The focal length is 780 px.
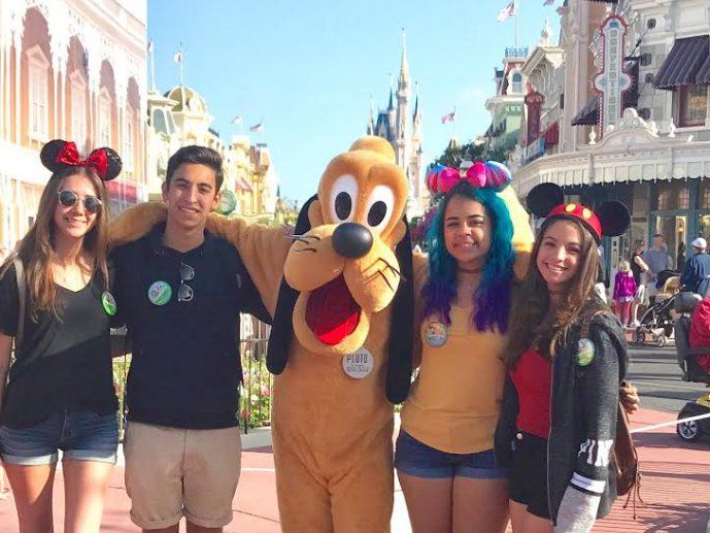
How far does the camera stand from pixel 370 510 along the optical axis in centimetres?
288

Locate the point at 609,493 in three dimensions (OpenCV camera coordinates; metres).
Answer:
(0.85, 0.75, 2.65)

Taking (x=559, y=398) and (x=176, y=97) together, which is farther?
(x=176, y=97)

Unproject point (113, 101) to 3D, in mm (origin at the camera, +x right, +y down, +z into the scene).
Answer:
(-6952, -4754, 22222)

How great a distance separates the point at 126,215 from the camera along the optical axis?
10.1 feet

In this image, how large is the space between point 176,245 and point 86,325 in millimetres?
460

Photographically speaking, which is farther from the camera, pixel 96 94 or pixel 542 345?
pixel 96 94

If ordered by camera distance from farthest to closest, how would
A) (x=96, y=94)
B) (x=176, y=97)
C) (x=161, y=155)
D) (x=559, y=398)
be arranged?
1. (x=176, y=97)
2. (x=161, y=155)
3. (x=96, y=94)
4. (x=559, y=398)

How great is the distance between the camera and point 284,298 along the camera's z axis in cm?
294

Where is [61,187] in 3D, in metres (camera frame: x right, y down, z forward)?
(-1.09, -0.29, 2.85)

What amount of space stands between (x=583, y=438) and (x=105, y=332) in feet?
5.63

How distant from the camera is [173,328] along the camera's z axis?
9.51 ft

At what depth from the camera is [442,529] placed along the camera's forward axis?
2867 millimetres

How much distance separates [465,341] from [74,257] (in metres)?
1.48

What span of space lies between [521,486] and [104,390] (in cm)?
153

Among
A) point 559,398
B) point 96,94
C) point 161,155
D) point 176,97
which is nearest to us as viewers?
point 559,398

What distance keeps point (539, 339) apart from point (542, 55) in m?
36.8

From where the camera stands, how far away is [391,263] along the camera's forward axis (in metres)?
2.78

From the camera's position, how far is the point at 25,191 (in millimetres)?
16418

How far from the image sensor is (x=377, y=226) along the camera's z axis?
290 cm

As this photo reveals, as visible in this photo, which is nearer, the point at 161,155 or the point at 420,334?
the point at 420,334

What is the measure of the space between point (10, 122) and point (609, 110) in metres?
15.5

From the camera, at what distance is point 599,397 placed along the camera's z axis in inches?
100
